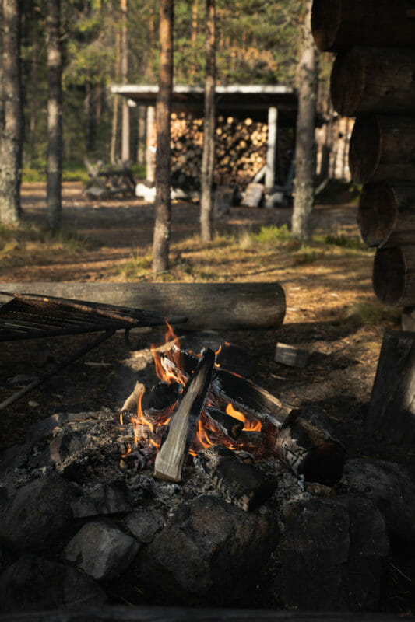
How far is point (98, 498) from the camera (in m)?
2.641
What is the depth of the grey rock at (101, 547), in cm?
245.9
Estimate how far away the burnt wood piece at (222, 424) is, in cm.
319.9
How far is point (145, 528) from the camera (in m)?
2.588
